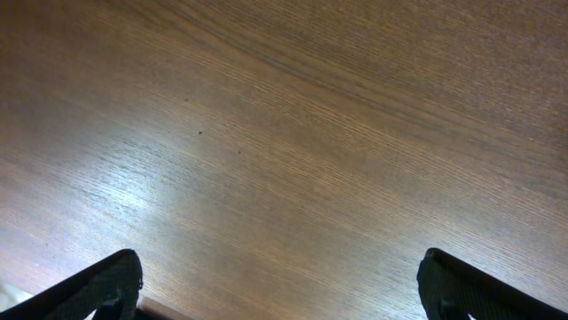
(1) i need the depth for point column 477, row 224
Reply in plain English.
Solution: It's roughly 252 millimetres from the lens.
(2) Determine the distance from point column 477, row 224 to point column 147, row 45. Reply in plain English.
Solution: Around 334 millimetres, point to point.
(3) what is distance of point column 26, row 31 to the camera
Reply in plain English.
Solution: The depth is 275 millimetres.
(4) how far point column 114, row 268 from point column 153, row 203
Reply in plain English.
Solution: Somewhere around 241 millimetres.
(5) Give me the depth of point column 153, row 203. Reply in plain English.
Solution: Approximately 304 millimetres.
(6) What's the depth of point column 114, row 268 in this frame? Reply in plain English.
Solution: That's 81 millimetres.
